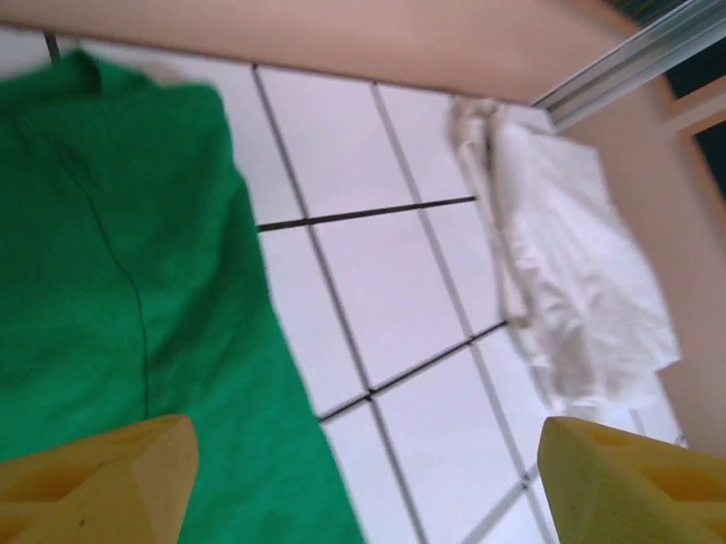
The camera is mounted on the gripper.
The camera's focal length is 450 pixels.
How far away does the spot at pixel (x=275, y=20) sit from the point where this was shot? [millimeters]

249 mm

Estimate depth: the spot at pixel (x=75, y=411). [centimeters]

15.3 cm

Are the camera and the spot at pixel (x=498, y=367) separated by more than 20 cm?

yes

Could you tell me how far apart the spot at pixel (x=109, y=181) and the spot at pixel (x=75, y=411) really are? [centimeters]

9.2 cm

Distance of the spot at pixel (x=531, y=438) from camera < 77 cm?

yes

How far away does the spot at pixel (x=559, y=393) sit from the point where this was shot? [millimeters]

337 mm

